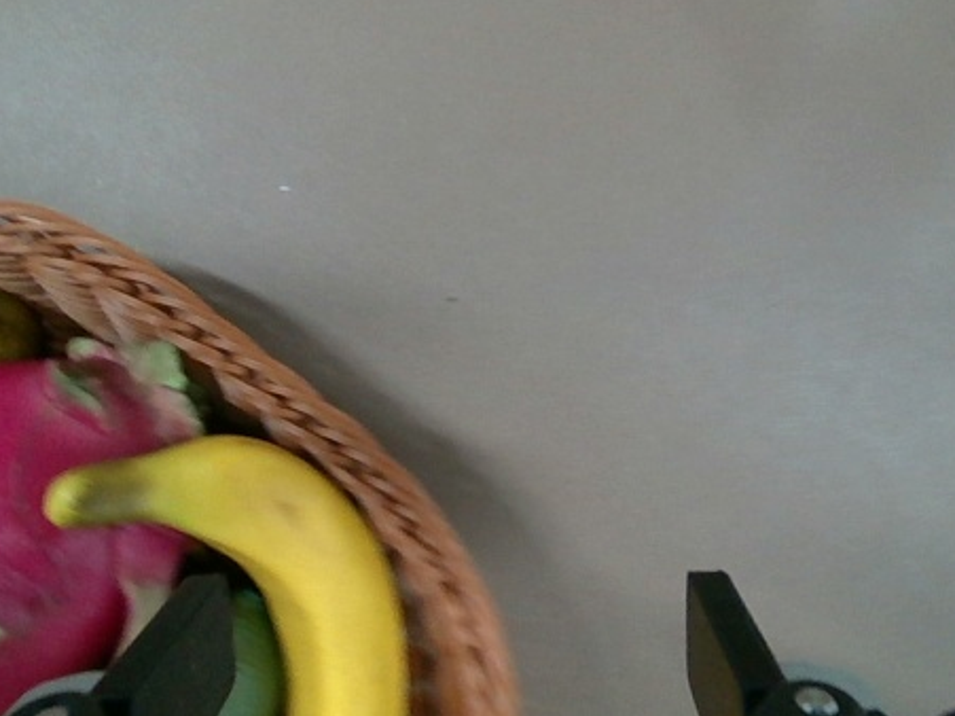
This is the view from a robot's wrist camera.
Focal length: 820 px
> Which way should the camera pan to bring the banana to the middle of the frame: left or right?
1: left 2: right
1
> To find the banana in a copy of this photo rotated 180 degrees, should you look on the right or left?
1: right 2: left
1
